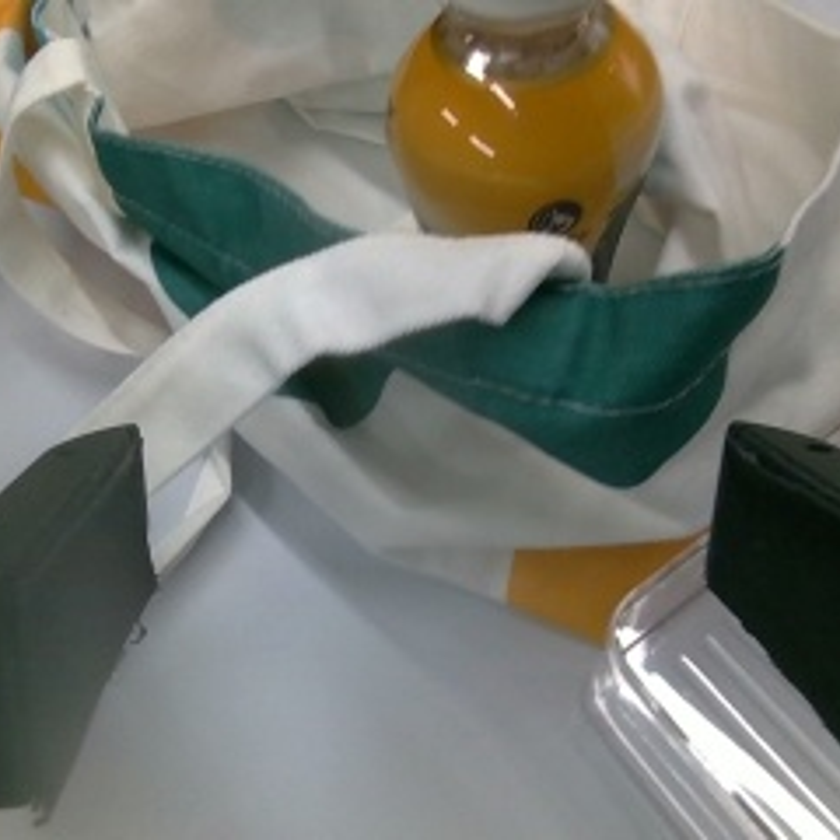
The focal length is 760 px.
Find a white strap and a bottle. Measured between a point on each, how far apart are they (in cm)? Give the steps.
White strap: pixel (320, 330), depth ≈ 14.2 cm
Bottle: pixel (519, 106), depth ≈ 14.4 cm
Gap across the image ≈ 5.7 cm
Depth gap = 14.4 - 14.2 = 0.2 cm
Total distance = sqrt(gap across the image^2 + depth gap^2) = sqrt(5.7^2 + 0.2^2) = 5.7 cm
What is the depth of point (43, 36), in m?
0.238
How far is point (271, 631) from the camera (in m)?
0.245
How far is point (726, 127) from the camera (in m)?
0.201
